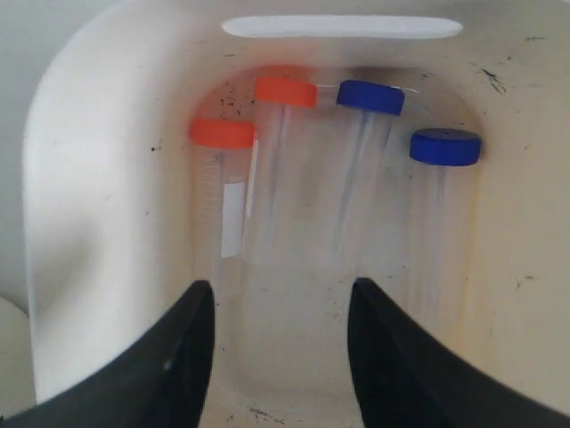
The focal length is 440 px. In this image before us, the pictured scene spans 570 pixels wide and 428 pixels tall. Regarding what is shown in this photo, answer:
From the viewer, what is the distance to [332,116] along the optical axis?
0.823 feet

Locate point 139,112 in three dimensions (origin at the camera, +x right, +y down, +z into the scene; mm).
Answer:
(-58, -33, 179)

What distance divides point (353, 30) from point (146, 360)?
0.407 ft

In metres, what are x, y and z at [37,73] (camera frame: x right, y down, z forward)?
(-0.148, -0.073, 0.267)

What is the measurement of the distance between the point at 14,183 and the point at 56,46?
9.0cm

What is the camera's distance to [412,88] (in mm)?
241

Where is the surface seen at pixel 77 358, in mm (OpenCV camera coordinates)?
(-73, 58, 157)

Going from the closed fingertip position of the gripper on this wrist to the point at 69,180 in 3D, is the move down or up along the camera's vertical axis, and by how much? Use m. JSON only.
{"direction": "up", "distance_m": 0.037}

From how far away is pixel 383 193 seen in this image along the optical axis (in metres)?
0.256

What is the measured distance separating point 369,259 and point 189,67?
0.497 ft

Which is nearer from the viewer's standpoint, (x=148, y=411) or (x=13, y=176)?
(x=148, y=411)

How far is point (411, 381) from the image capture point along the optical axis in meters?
0.072

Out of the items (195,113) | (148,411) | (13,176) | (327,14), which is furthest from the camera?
(13,176)

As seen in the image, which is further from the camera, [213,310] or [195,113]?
[195,113]

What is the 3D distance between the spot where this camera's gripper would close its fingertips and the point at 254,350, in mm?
180

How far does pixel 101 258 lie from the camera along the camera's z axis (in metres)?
0.168

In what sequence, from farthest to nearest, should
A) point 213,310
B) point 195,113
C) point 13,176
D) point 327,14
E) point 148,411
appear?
point 13,176, point 195,113, point 327,14, point 213,310, point 148,411

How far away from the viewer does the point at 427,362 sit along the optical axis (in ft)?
0.256

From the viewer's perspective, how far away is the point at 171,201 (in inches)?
9.18

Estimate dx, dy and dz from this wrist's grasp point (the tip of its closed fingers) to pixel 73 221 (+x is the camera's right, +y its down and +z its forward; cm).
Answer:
(-6.9, -2.3, 2.7)

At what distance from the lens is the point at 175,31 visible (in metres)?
0.143

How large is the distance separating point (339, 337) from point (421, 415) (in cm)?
21.8

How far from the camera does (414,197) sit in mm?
255

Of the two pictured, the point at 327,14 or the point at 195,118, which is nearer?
the point at 327,14

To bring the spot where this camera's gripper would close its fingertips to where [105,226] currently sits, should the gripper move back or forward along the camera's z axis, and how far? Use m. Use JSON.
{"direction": "forward", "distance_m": 0.049}

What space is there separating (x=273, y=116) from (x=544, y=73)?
0.143m
